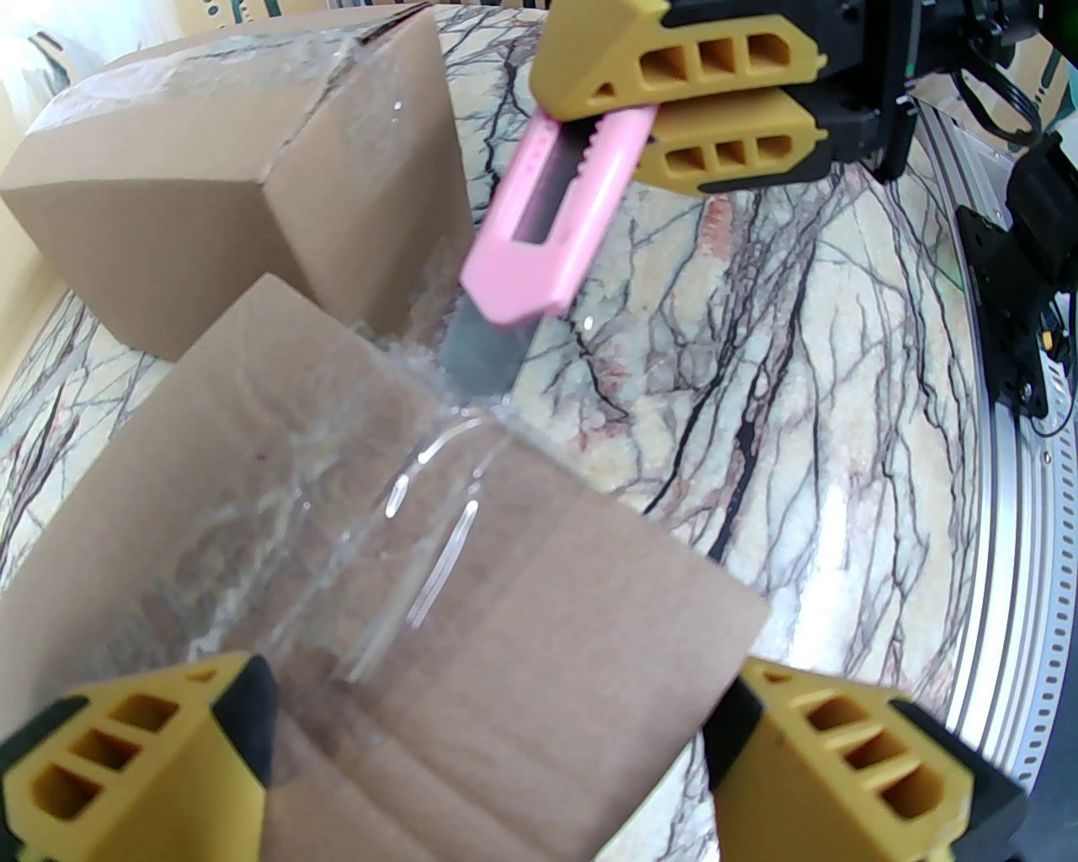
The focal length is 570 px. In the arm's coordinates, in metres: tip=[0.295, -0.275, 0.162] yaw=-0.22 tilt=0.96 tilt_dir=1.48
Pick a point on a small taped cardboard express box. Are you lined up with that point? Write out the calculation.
Small taped cardboard express box: pixel (380, 546)
Spot straight below the gripper: (460, 673)
Offset right in the image ~ -0.013 m
Offset up in the image ~ 0.022 m
Image right, in the arm's axes = (cos(yaw), sin(yaw)) = (cos(-0.22), sin(-0.22)) = (0.976, -0.218)
Image up, in the arm's axes = (-sin(yaw), cos(yaw)) = (0.218, 0.976)
Move = offset right * image right + offset up * image up = -0.013 * (0.976, -0.218) + 0.022 * (0.218, 0.976) = (-0.008, 0.024) m
New position = tip + move = (0.295, -0.275) + (-0.008, 0.024) = (0.287, -0.251) m
Distance to move = sqrt((-0.008)**2 + 0.024**2) = 0.025 m
Lined up (within 0.02 m)? 0.025 >= 0.02, so no
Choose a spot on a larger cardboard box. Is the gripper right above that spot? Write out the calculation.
Larger cardboard box: pixel (210, 167)
Spot straight below the gripper: (460, 673)
Offset right in the image ~ -0.077 m
Offset up in the image ~ 0.134 m
Image right, in the arm's axes = (cos(yaw), sin(yaw)) = (cos(-0.22), sin(-0.22)) = (0.976, -0.218)
Image up, in the arm's axes = (-sin(yaw), cos(yaw)) = (0.218, 0.976)
Move = offset right * image right + offset up * image up = -0.077 * (0.976, -0.218) + 0.134 * (0.218, 0.976) = (-0.046, 0.148) m
New position = tip + move = (0.295, -0.275) + (-0.046, 0.148) = (0.249, -0.127) m
Distance to move = sqrt((-0.046)**2 + 0.148**2) = 0.155 m
Lined up (within 0.02 m)? 0.155 >= 0.02, so no
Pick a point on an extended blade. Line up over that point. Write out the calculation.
Extended blade: pixel (484, 354)
Spot straight below the gripper: (460, 673)
Offset right in the image ~ 0.007 m
Offset up in the image ~ 0.058 m
Image right, in the arm's axes = (cos(yaw), sin(yaw)) = (cos(-0.22), sin(-0.22)) = (0.976, -0.218)
Image up, in the arm's axes = (-sin(yaw), cos(yaw)) = (0.218, 0.976)
Move = offset right * image right + offset up * image up = 0.007 * (0.976, -0.218) + 0.058 * (0.218, 0.976) = (0.019, 0.055) m
New position = tip + move = (0.295, -0.275) + (0.019, 0.055) = (0.314, -0.220) m
Distance to move = sqrt(0.019**2 + 0.055**2) = 0.058 m
Lined up before the move (within 0.02 m)? 0.058 >= 0.02, so no
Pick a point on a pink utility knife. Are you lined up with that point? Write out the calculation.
Pink utility knife: pixel (547, 227)
Spot straight below the gripper: (460, 673)
Offset right in the image ~ 0.021 m
Offset up in the image ~ 0.084 m
Image right, in the arm's axes = (cos(yaw), sin(yaw)) = (cos(-0.22), sin(-0.22)) = (0.976, -0.218)
Image up, in the arm's axes = (-sin(yaw), cos(yaw)) = (0.218, 0.976)
Move = offset right * image right + offset up * image up = 0.021 * (0.976, -0.218) + 0.084 * (0.218, 0.976) = (0.039, 0.077) m
New position = tip + move = (0.295, -0.275) + (0.039, 0.077) = (0.334, -0.198) m
Distance to move = sqrt(0.039**2 + 0.077**2) = 0.086 m
Lined up (within 0.02 m)? 0.086 >= 0.02, so no
